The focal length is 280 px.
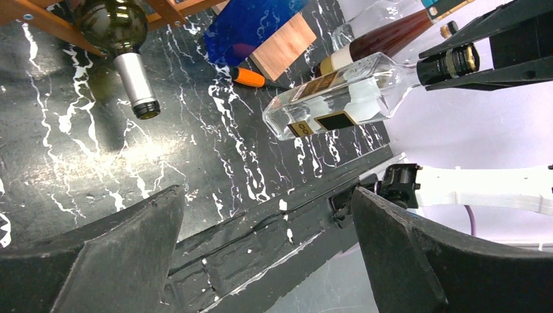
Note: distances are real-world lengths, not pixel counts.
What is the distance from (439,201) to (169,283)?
1.530ft

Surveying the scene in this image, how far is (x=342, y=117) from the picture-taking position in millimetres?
368

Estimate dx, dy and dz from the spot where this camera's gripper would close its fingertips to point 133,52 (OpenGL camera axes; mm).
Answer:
(-152, 137, -163)

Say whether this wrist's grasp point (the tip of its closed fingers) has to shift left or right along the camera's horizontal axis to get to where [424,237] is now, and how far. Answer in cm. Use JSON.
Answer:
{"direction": "right", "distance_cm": 4.7}

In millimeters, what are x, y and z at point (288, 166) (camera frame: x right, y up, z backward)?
(33, -14, -543)

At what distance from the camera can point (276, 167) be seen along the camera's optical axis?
52.4 cm

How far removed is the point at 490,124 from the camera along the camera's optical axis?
2.216 feet

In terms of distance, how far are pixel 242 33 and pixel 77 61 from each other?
0.223 metres

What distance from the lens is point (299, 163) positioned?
565 mm

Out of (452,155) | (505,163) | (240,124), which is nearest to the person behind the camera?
(240,124)

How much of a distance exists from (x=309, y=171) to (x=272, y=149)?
0.099 meters

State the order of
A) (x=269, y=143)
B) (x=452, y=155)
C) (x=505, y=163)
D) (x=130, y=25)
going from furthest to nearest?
(x=452, y=155) > (x=505, y=163) > (x=269, y=143) > (x=130, y=25)

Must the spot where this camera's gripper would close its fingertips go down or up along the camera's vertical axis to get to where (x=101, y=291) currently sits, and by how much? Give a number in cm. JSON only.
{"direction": "down", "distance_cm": 2.0}

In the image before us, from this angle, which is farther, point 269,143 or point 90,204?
point 269,143

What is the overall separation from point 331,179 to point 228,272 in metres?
0.305

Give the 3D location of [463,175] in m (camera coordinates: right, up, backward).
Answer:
(0.335, -0.029, -0.486)

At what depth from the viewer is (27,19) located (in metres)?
0.264

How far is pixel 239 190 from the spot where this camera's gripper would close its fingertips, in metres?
0.318

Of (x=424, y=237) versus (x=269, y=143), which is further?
(x=269, y=143)

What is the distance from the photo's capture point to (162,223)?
0.396 ft

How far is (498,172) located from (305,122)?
1.120ft

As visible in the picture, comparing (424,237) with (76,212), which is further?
(76,212)

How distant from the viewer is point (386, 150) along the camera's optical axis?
31.76 inches

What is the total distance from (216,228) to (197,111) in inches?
7.26

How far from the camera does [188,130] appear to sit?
0.430 meters

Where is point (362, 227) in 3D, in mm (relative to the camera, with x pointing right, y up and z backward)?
(43, -32, -133)

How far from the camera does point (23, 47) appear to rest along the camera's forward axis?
0.322 meters
